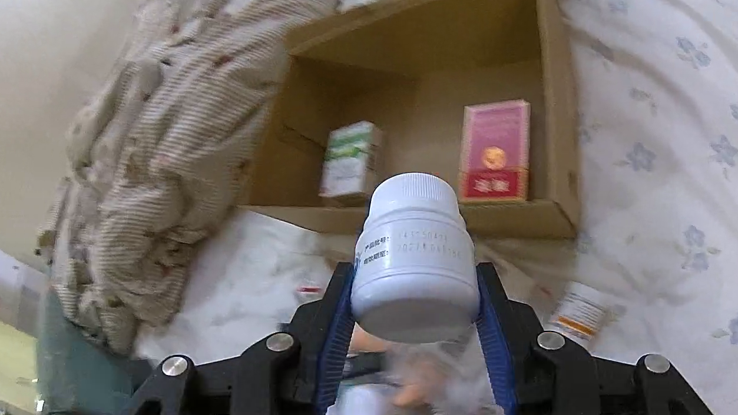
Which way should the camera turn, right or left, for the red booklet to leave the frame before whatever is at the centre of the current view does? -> Left.
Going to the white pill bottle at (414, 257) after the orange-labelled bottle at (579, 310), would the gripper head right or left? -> Left.
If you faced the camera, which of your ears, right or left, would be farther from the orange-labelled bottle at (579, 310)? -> Right.
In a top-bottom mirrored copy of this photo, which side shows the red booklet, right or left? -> Right.
